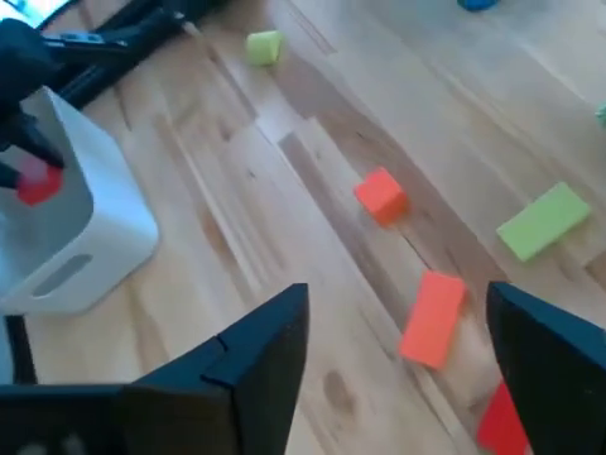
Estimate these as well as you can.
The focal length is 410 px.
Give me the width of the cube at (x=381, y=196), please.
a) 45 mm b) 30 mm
a)
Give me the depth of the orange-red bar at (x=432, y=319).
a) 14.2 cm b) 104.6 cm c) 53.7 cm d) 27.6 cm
d)
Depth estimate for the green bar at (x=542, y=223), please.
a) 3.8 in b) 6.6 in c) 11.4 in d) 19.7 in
c)
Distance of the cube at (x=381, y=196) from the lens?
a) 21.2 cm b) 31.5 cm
b)
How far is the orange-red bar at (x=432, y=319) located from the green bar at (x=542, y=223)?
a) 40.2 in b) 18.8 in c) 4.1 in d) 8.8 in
c)
